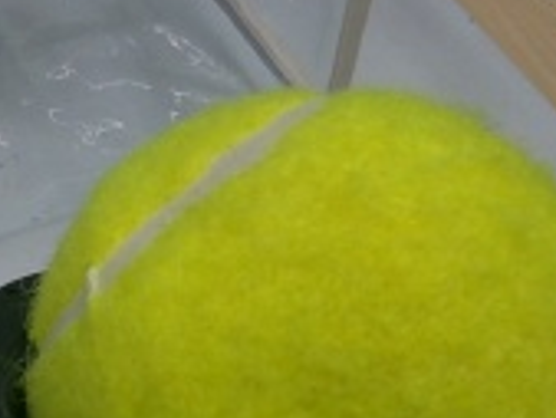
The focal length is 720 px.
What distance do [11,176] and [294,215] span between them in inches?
10.75

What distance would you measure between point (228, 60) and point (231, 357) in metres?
0.33

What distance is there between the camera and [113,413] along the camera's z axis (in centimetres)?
6.2

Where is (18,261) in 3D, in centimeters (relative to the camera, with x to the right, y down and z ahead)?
(-10.5, 2.1, 28.4)

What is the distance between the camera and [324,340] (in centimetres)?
5.9

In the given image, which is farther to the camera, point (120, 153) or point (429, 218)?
point (120, 153)

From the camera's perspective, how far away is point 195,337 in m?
0.06

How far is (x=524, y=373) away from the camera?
61 mm

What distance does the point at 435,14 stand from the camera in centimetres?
42.6

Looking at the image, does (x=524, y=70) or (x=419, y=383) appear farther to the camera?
(x=524, y=70)

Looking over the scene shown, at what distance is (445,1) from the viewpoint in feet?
1.43

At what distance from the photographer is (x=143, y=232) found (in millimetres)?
67

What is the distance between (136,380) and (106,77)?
31.2cm

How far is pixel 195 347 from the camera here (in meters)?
0.06

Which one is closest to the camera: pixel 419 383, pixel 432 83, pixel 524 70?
pixel 419 383

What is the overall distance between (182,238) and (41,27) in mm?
337

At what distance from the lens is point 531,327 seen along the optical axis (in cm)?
6.2

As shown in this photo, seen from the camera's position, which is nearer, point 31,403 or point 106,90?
point 31,403

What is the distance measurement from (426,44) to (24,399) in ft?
1.21

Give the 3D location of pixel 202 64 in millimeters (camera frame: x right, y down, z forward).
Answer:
(-39, -73, 370)

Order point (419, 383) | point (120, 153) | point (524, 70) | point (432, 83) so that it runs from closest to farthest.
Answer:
1. point (419, 383)
2. point (120, 153)
3. point (432, 83)
4. point (524, 70)

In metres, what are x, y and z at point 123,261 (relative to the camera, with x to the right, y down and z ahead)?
(-0.014, 0.005, 0.066)
